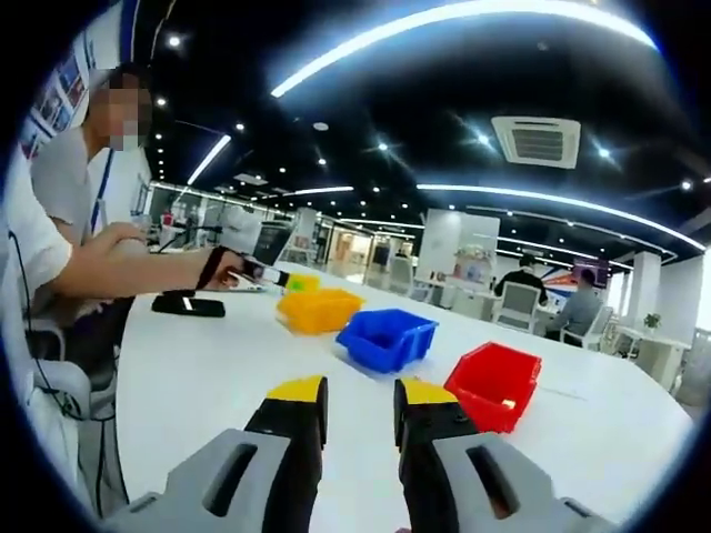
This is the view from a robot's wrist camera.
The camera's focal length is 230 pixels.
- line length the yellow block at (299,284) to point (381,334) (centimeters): 19.9
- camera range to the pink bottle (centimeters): No pink bottle in view
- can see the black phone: Yes
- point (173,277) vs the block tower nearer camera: No block tower in this image
